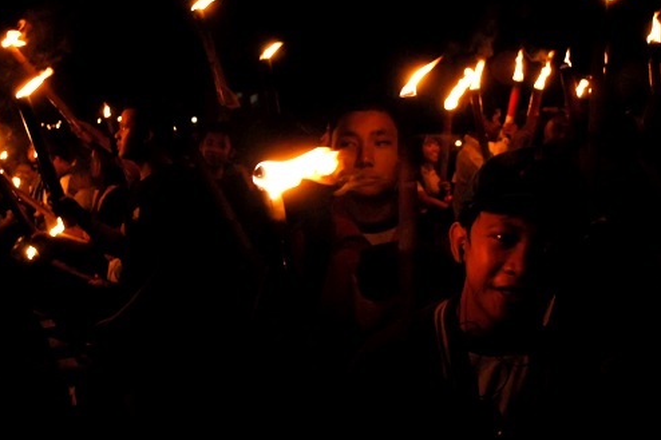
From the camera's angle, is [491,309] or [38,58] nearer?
[491,309]

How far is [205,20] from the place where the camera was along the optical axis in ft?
11.3

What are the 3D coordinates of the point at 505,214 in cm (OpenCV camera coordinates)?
(86, -3, 274)

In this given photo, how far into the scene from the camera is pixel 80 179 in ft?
25.4

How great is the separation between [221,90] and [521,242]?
2081 millimetres

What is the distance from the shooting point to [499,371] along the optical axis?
2613 millimetres

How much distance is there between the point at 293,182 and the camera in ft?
5.53

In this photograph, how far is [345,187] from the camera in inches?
168

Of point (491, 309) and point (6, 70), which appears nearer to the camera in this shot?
point (491, 309)

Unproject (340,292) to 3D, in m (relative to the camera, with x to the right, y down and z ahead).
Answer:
(0.07, 0.49, 3.76)

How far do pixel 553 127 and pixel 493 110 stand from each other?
11.2 ft

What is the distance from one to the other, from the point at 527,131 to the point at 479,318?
6.54 feet

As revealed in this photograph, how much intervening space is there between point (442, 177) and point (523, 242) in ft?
6.88

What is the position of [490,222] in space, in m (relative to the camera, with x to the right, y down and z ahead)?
(0.80, 0.01, 2.78)

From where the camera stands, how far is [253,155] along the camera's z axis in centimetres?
713

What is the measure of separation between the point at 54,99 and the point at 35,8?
3179 millimetres

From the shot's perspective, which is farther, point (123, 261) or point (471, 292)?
point (123, 261)

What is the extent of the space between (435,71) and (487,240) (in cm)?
453

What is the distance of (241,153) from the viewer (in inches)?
324

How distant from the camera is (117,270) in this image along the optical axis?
4655 mm

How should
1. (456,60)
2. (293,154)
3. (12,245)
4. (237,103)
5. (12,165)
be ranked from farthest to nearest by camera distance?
(12,165) > (456,60) > (12,245) > (237,103) > (293,154)

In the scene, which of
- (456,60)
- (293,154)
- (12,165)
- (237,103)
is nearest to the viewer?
(293,154)

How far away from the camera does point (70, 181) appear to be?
26.1 ft
